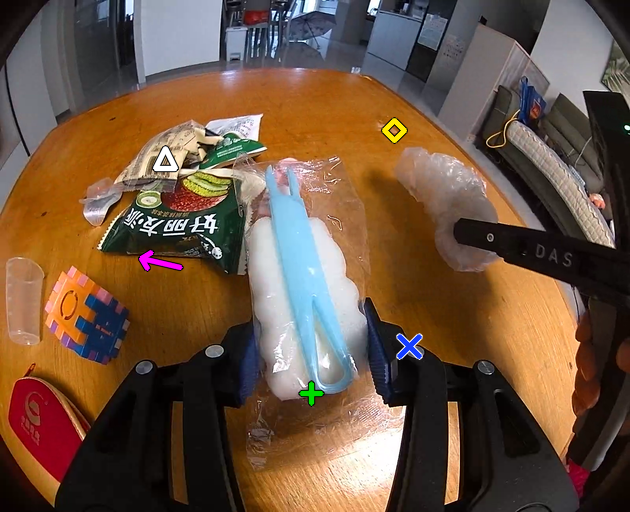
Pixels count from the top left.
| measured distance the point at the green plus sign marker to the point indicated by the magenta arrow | 14.0 centimeters. |
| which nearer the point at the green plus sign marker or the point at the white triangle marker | The point at the green plus sign marker. |
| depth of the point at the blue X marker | 7.9 centimeters. |
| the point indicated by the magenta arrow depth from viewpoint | 13.7 centimeters. |
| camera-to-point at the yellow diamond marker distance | 30.5 centimeters. |
